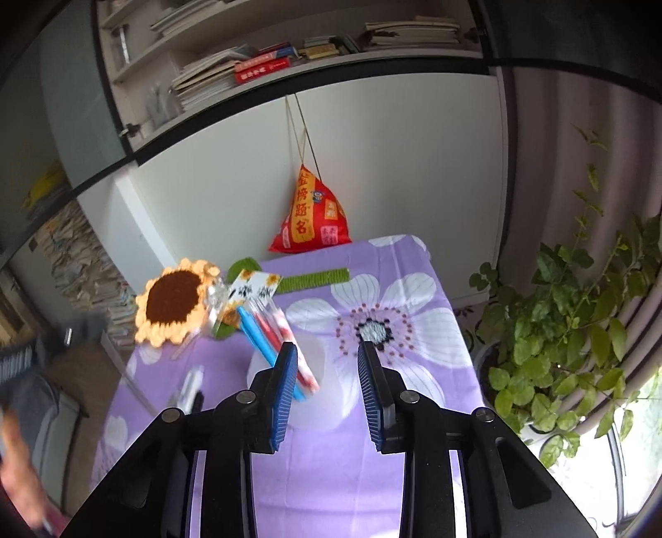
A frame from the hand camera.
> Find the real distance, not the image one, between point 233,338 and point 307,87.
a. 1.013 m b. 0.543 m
b
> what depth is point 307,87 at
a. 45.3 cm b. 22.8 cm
a
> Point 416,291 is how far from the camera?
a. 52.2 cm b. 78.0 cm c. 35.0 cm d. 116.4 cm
c
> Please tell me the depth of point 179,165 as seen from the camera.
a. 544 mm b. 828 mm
a
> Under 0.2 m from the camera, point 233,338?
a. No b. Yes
a
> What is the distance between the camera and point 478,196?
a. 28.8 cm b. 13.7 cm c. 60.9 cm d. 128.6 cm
c
